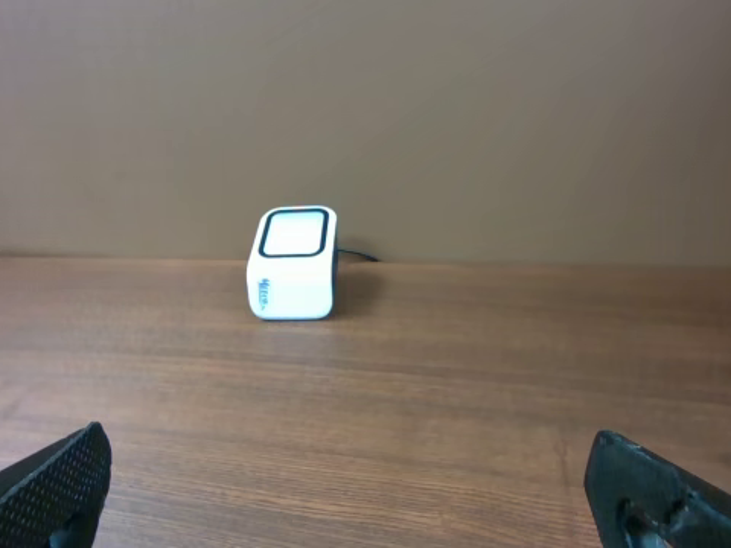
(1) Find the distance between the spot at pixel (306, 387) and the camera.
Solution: The spot at pixel (306, 387) sits about 417 mm away.
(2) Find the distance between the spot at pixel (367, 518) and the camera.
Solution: The spot at pixel (367, 518) sits about 299 mm away.
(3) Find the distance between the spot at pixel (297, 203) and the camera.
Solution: The spot at pixel (297, 203) sits about 631 mm away.
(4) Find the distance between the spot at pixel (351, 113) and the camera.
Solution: The spot at pixel (351, 113) sits about 571 mm away.
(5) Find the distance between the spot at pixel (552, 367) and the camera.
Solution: The spot at pixel (552, 367) sits about 425 mm away.
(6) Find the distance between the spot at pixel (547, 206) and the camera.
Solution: The spot at pixel (547, 206) sits about 581 mm away.
